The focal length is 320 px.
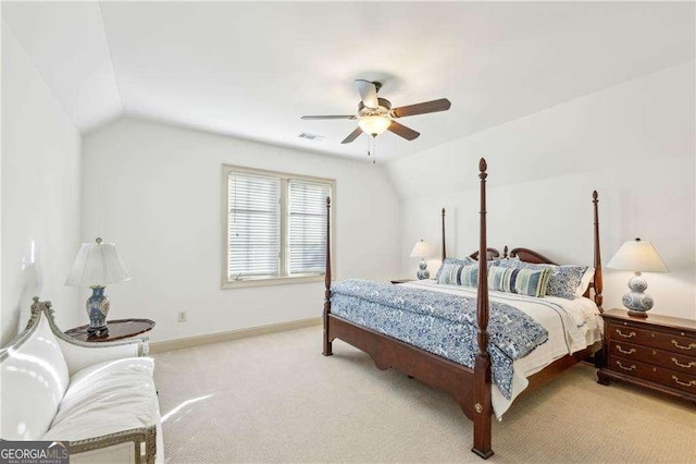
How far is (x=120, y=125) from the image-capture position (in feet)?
12.0

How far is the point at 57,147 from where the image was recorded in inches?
98.4

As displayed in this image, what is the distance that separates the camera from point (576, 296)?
130 inches

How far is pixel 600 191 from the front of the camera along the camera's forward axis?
3.61 metres

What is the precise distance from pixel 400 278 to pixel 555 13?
4.83m

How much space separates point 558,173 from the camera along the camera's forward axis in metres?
3.94

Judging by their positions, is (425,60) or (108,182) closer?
(425,60)

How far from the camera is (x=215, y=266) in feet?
13.9

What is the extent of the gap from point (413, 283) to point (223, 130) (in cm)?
322

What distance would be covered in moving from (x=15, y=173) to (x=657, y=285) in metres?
5.14

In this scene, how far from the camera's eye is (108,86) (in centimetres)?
278

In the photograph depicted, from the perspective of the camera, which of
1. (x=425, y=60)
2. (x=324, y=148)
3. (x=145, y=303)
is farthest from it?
(x=324, y=148)

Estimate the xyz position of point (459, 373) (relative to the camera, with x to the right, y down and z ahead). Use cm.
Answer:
(77, 98, 222)

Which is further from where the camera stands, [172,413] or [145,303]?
[145,303]

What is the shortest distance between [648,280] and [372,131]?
10.3 feet

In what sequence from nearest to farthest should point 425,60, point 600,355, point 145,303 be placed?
1. point 425,60
2. point 600,355
3. point 145,303

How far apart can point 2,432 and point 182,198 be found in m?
3.18

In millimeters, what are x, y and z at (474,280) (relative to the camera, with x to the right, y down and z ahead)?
(1581, 604, 4008)

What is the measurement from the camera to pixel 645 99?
9.16 ft

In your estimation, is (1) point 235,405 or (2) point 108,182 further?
(2) point 108,182

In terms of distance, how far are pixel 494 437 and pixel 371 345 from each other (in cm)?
123

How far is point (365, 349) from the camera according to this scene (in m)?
3.19

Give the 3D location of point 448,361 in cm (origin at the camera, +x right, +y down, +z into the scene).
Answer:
(73, 94, 234)
